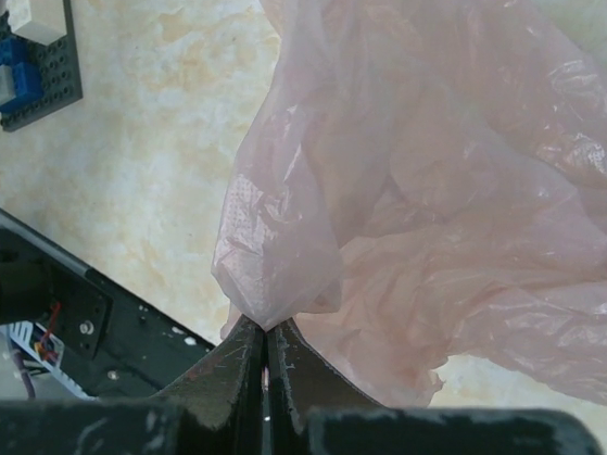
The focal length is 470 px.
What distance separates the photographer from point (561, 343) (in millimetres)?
266

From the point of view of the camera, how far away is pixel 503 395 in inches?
11.66

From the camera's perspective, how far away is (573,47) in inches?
10.52

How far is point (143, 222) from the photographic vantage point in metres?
0.431

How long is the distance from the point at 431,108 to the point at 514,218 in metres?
0.080

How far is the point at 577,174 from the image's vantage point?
0.892 feet

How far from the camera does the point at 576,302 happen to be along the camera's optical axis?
0.265 meters

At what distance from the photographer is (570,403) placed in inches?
11.04

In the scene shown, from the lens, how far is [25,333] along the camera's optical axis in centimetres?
51.0

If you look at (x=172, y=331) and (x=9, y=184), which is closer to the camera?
(x=172, y=331)

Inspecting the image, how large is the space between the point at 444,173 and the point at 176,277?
0.252 m

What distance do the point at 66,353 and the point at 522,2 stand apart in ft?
1.621

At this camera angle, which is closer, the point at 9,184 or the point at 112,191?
the point at 112,191

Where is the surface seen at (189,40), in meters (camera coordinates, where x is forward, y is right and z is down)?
(0.406, -0.099, -0.162)

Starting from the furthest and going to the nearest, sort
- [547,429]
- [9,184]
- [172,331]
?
1. [9,184]
2. [172,331]
3. [547,429]

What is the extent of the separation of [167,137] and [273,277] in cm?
31.7

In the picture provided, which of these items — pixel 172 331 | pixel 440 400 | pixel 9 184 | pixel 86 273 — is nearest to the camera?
pixel 440 400

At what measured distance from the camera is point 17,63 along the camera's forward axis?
477 millimetres

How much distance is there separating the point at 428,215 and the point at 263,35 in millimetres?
204

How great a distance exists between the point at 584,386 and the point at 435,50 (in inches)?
8.34

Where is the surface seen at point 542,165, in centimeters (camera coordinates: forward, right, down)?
(27.2, 13.4, -3.5)

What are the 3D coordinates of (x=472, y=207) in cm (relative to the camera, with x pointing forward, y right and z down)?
(27.5, 9.7, -1.1)
